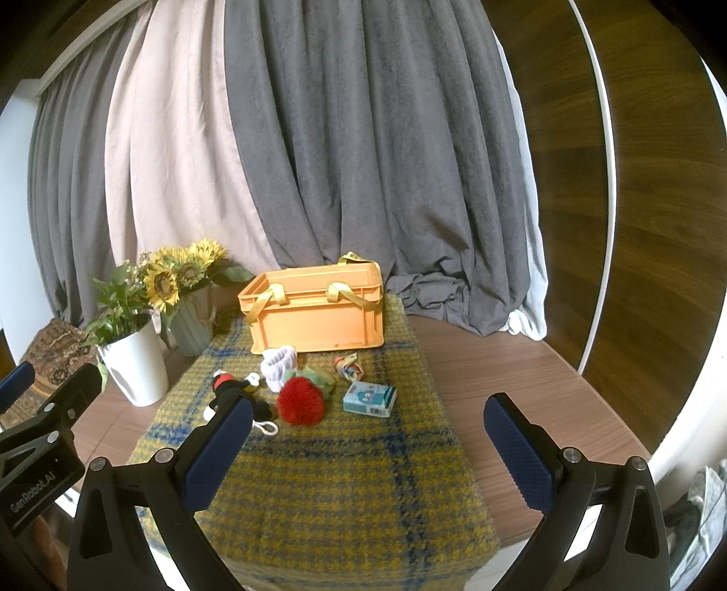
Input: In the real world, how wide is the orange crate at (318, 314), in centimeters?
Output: About 28.7 centimeters, judging by the image.
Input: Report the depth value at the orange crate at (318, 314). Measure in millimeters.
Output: 549 millimeters or so.
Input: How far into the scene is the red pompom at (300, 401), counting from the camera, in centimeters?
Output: The camera is 37.8 centimeters from the red pompom at (300, 401).
